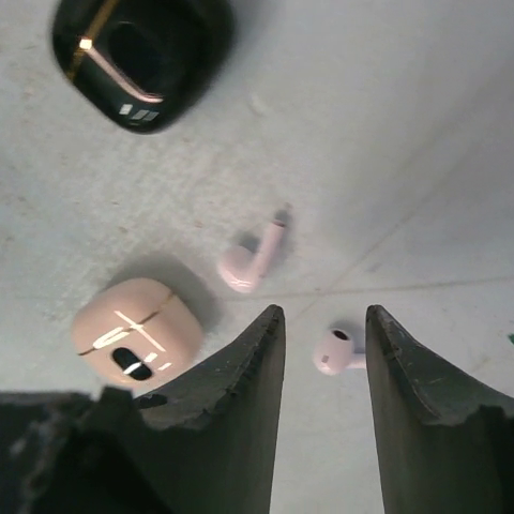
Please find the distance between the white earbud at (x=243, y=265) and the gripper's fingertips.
~1.5 in
